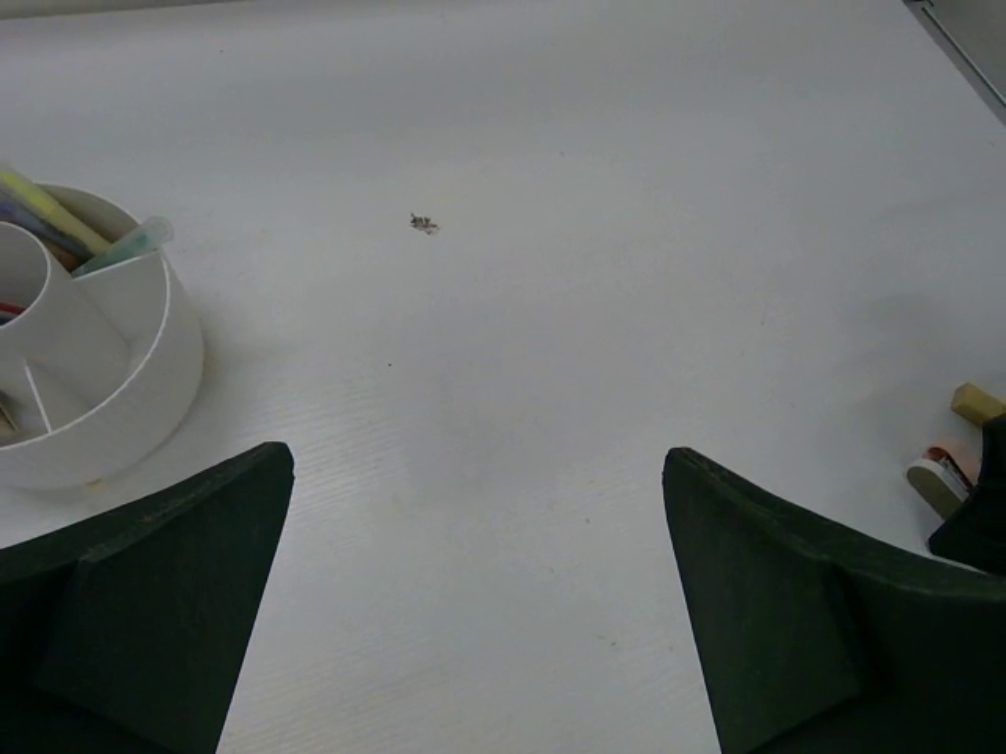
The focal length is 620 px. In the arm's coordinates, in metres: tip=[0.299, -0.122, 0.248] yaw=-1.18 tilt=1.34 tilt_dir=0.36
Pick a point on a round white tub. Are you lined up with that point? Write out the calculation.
Round white tub: at (157, 379)
Spot straight below the gripper: (420, 590)
Offset right in the image ≈ -0.140 m
Offset up in the image ≈ 0.084 m
Image right, in the arm's axes = (cos(yaw), sin(yaw)) = (cos(-1.18), sin(-1.18)) = (0.381, -0.925)
Image up, in the arm's axes = (-sin(yaw), cos(yaw)) = (0.925, 0.381)
Move = offset right * image right + offset up * image up = -0.140 * (0.381, -0.925) + 0.084 * (0.925, 0.381) = (0.024, 0.162) m
Target = tip + move = (0.299, -0.122) + (0.024, 0.162) = (0.323, 0.040) m
Distance to move = sqrt(0.024^2 + 0.162^2) = 0.164 m
Lined up (within 0.02 m)? 0.164 >= 0.02, so no
